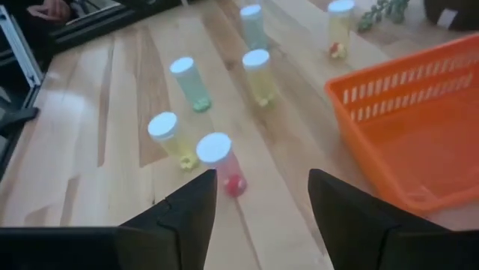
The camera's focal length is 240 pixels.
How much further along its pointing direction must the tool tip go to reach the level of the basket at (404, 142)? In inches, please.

About 3.8 inches.

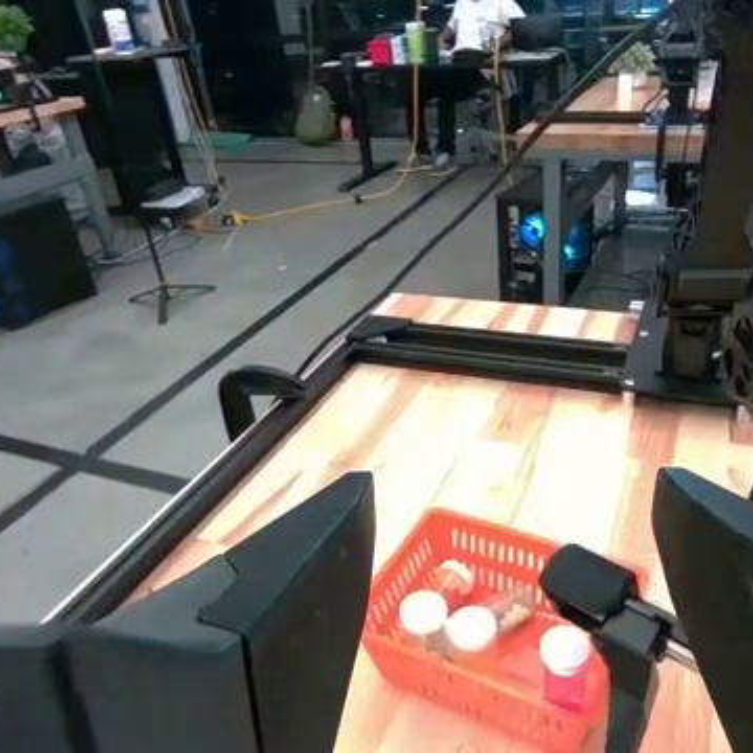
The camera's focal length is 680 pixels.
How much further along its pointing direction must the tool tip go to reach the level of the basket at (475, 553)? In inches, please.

About 11.7 inches.

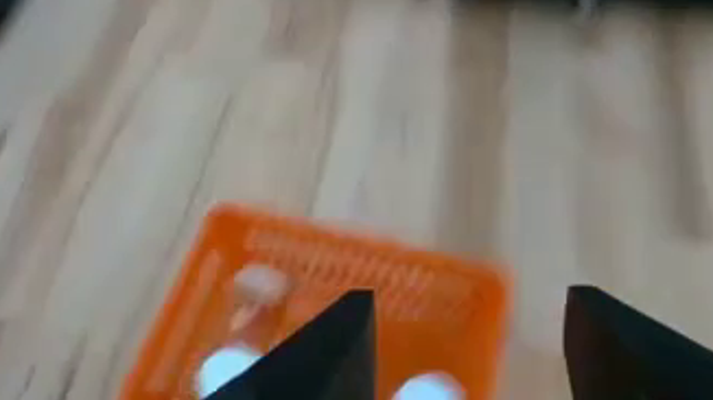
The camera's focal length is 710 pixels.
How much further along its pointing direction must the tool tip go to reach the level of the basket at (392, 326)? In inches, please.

About 9.3 inches.

